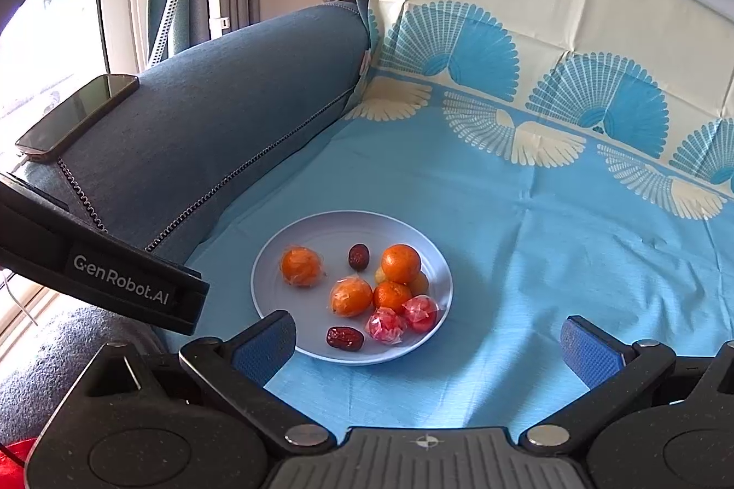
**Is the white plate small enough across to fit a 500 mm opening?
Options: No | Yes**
Yes

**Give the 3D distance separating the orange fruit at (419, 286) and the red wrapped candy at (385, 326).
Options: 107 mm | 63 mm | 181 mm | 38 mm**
63 mm

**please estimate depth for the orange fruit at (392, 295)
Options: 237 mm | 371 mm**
371 mm

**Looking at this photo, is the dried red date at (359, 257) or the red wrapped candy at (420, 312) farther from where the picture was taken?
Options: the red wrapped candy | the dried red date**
the dried red date

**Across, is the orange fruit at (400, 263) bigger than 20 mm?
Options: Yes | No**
Yes

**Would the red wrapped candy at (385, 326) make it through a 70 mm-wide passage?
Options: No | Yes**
Yes

